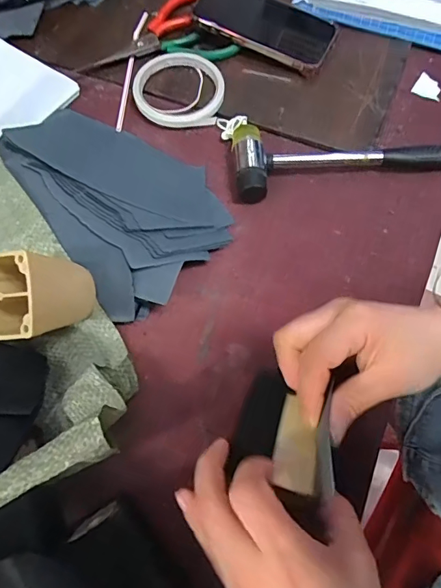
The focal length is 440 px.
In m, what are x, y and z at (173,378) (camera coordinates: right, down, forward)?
(-0.036, 0.066, 0.343)

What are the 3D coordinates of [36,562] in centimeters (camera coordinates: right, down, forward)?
(-9.7, 14.1, 23.3)

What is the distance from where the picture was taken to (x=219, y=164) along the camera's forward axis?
16.76 inches

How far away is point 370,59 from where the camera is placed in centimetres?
46.3

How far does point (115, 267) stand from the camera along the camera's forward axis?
0.351 meters

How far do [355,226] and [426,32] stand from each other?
254mm

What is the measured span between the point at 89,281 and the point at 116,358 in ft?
0.208

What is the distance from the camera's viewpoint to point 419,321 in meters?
0.275

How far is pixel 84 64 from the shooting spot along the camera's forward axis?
0.473 meters

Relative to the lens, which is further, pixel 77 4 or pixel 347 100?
pixel 77 4

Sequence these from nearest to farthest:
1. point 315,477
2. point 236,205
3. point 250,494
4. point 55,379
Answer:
point 250,494, point 315,477, point 55,379, point 236,205

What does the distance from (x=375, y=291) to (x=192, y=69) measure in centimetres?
29.6

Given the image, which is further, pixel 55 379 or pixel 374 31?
pixel 374 31

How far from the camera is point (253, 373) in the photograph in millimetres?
345

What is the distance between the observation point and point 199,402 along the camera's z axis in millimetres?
337

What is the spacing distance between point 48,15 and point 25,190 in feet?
0.888

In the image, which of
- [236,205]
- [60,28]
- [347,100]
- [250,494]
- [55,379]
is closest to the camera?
[250,494]

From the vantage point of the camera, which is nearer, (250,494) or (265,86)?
(250,494)

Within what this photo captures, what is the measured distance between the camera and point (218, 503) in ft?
0.763

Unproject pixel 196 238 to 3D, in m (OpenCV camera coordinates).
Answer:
(-0.020, -0.047, 0.375)

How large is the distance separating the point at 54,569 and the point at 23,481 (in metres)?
0.049

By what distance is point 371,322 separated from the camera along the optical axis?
0.268 m

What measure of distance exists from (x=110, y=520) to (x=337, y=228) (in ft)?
0.947
